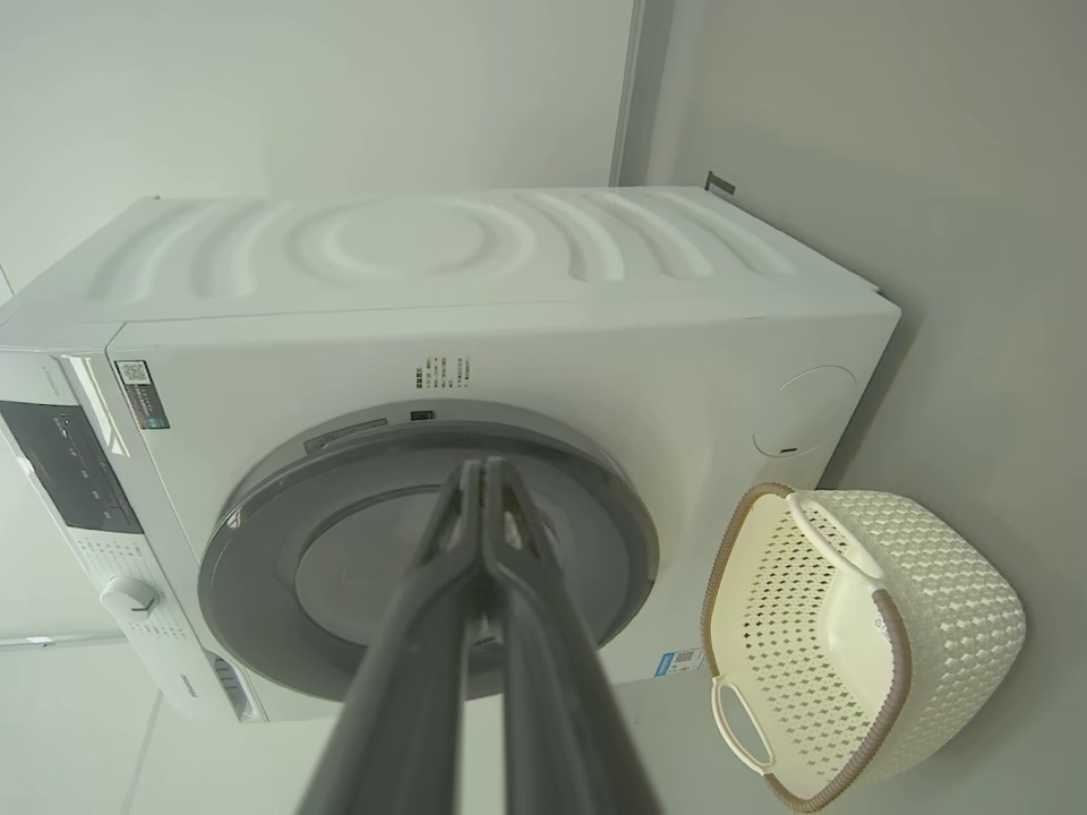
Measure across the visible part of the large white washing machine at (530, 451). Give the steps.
True size: about 68.7 cm
Opposite edges: (21, 464), (835, 444)
Size in pixels = sqrt((835 - 21)^2 + (464 - 444)^2) = 814 px
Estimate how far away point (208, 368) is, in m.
0.40
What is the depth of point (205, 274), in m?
0.46
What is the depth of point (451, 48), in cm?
85.2
